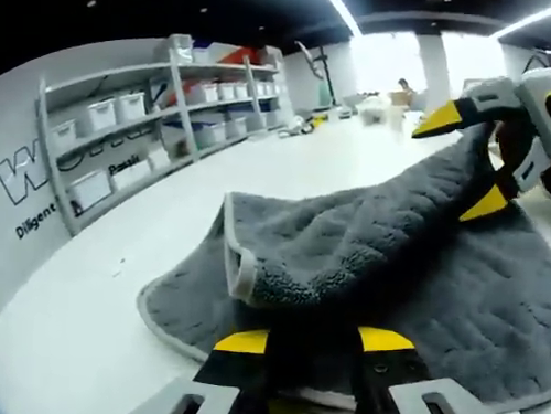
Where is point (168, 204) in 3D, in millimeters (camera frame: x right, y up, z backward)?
(-262, 9, -526)

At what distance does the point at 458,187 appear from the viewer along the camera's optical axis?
141 mm

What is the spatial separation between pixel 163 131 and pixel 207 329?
123.63 inches

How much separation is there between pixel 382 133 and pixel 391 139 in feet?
0.50

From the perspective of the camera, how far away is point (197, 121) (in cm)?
329.5

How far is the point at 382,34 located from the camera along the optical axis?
400.6cm

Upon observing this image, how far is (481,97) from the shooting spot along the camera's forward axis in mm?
124

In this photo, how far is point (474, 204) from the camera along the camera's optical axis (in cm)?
14.0

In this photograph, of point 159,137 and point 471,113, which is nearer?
point 471,113

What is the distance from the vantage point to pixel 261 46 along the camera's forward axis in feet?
14.21

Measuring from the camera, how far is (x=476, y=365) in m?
0.06

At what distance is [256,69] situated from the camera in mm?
3494

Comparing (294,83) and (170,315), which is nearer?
(170,315)

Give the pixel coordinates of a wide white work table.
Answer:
[96,326]

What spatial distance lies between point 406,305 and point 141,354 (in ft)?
0.65

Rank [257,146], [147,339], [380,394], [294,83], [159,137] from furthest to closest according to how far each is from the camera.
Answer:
[294,83], [159,137], [257,146], [147,339], [380,394]

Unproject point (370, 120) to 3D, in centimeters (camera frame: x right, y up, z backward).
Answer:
(44.4, 42.4, -100.8)

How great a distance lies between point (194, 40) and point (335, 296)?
169.57 inches
